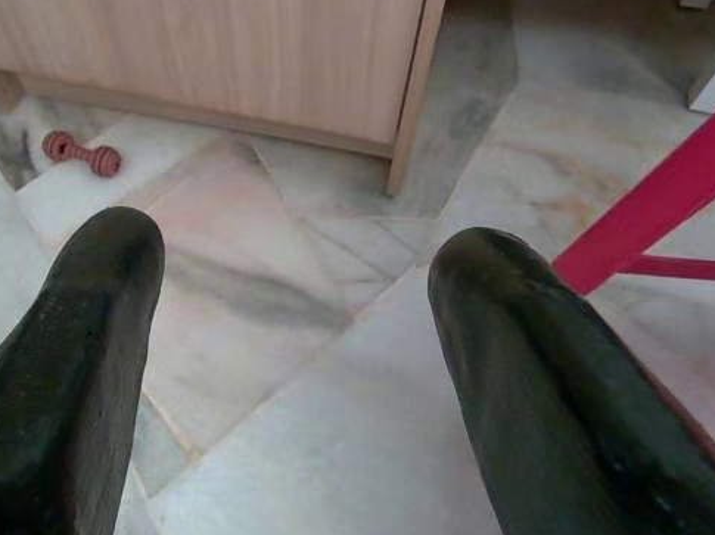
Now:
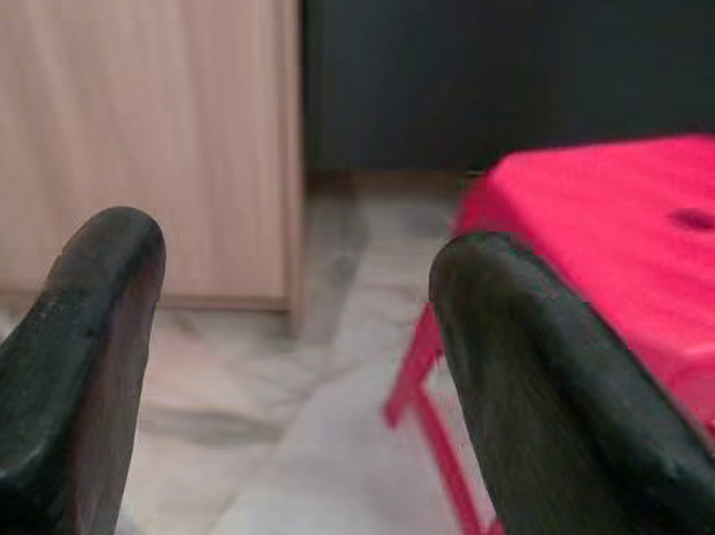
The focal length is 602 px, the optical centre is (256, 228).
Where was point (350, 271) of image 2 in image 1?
[481, 120]
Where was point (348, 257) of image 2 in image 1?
[483, 100]
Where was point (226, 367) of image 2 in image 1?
[294, 221]
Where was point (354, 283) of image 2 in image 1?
[484, 138]
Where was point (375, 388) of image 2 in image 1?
hidden
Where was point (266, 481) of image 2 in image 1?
[318, 379]
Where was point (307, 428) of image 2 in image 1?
[384, 321]
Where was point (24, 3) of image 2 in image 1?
out of view
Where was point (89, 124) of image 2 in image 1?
out of view
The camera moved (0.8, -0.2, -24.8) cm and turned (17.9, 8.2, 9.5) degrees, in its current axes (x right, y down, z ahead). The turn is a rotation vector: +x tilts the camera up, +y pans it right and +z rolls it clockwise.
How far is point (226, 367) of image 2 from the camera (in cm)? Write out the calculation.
Match in image 1: (294, 221)
Lens distortion: small
Corrected for the turn = (294, 221) rotated by (-17.9, -8.2, -9.5) degrees = (222, 415)
Disparity in y = 415 - 367 = 48 px
Pixels from centre = 415 - 228 = 187 px
Depth = (focal length * move down - pixels from centre * move ahead) / disparity = (602 * (-0.2) - 187 * (-24.8)) / 48 = (-120.4 - (-4637.6)) / 48 = 4517.2 / 48 = 94.1 cm
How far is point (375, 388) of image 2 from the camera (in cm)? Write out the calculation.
Match in image 1: hidden, so can't triangulate
Depth: about 90.7 cm
